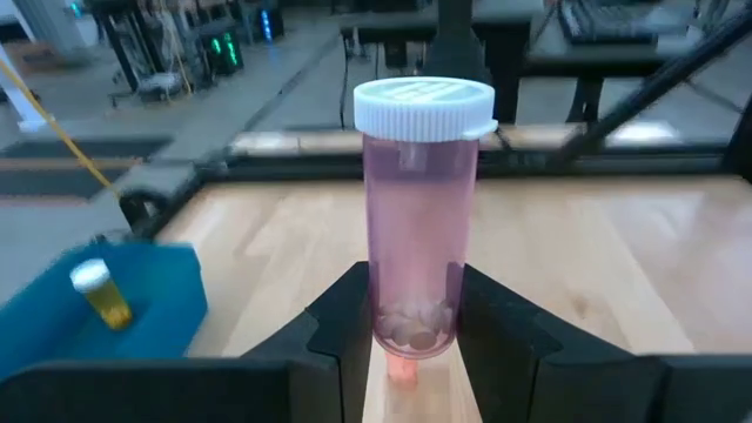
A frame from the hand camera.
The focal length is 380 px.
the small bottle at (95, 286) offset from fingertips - left 9.8 inches, down 4.3 inches, forward 7.1 inches
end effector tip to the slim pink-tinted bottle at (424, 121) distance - 2.3 inches
